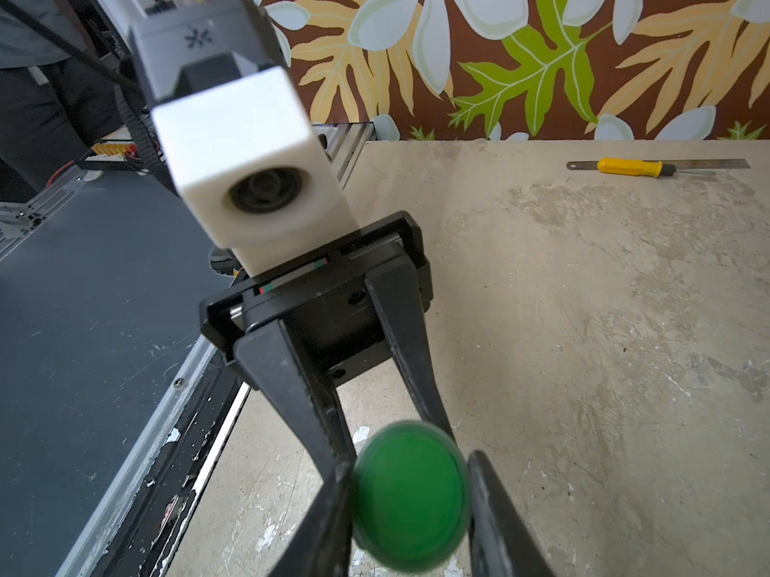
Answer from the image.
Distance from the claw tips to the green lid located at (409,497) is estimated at 0.4 inches.
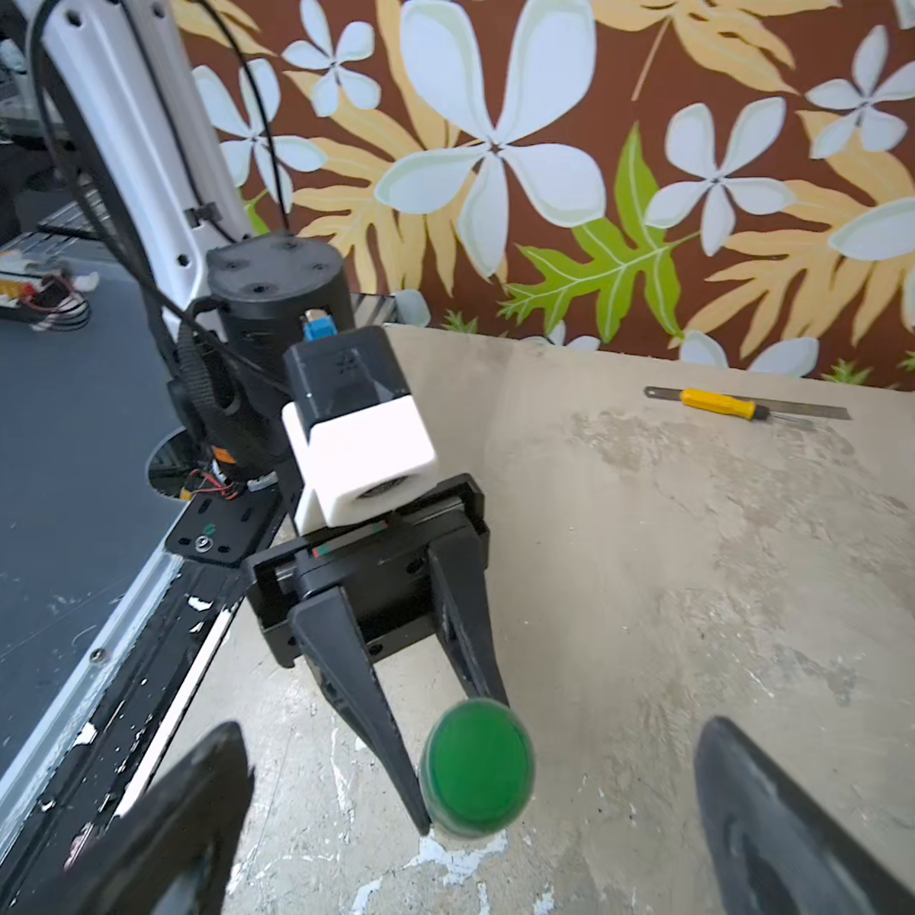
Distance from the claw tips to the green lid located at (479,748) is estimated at 2.6 inches.
